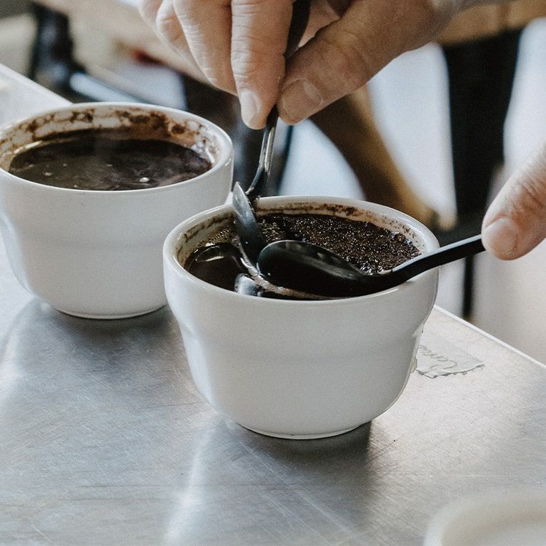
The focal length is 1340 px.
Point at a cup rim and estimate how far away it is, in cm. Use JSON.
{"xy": [291, 199], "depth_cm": 54.0}
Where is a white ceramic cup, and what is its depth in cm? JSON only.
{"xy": [298, 336], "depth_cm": 46.3}
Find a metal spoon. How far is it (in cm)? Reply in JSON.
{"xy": [341, 271], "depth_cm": 47.5}
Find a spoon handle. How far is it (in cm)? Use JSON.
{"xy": [439, 257], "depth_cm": 47.0}
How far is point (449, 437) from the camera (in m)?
0.510
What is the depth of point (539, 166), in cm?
46.9
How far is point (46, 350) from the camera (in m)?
0.561
